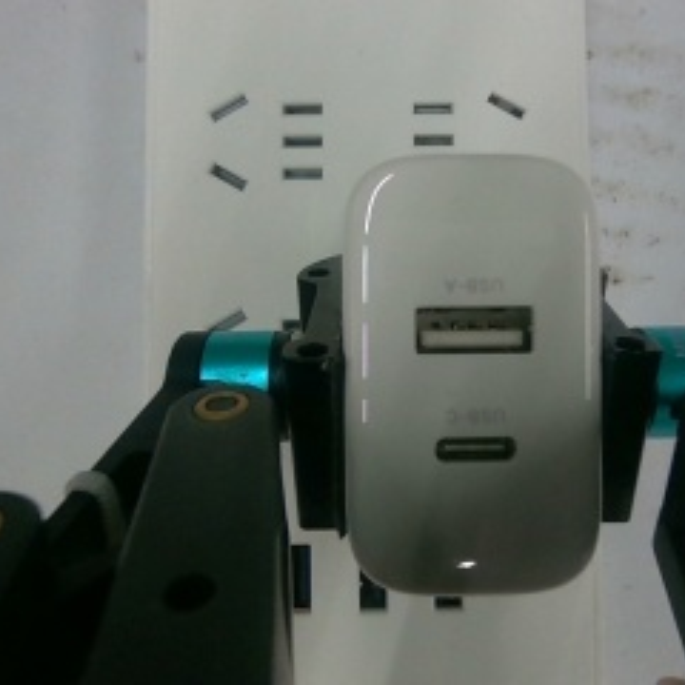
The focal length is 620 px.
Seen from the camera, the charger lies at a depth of 8.7cm.
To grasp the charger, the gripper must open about 3.6cm.
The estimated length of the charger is 6.3cm.
